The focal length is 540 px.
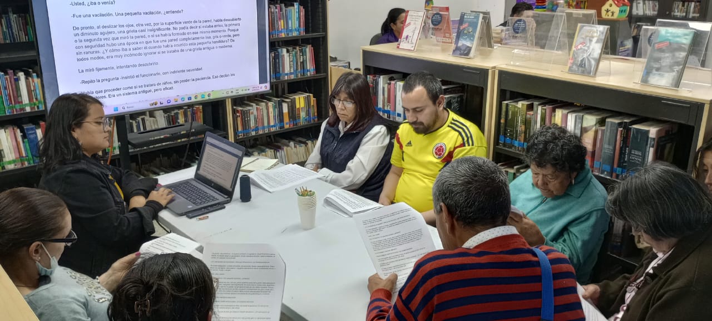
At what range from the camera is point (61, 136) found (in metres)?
2.09

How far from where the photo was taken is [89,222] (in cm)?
207

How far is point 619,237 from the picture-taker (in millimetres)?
2508

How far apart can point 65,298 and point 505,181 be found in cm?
112

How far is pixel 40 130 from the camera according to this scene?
11.1ft

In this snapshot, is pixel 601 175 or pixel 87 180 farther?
pixel 601 175

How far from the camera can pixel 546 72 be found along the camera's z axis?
2557mm

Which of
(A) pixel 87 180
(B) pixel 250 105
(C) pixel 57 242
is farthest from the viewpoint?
(B) pixel 250 105

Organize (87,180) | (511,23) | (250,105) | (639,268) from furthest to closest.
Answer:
(250,105) > (511,23) > (87,180) > (639,268)

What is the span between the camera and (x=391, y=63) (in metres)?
3.33

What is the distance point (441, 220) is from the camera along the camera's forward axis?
1388 millimetres

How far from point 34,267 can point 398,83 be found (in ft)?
7.75

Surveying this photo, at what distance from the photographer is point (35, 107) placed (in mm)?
3324

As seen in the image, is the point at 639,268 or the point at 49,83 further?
the point at 49,83

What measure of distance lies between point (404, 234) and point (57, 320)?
97 centimetres

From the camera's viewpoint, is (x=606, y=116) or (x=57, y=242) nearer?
(x=57, y=242)

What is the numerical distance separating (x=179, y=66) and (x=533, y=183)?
81.0 inches

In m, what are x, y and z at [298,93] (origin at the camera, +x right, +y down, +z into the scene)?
(-0.49, -0.57, 4.65)

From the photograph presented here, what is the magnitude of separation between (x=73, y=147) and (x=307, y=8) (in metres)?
2.75

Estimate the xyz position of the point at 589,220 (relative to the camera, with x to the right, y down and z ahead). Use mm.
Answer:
(855, 219, 1968)

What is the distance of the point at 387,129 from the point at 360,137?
167 mm

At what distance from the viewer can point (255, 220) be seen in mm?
2234

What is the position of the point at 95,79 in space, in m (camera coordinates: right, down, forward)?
(-1.34, -0.42, 2.78)
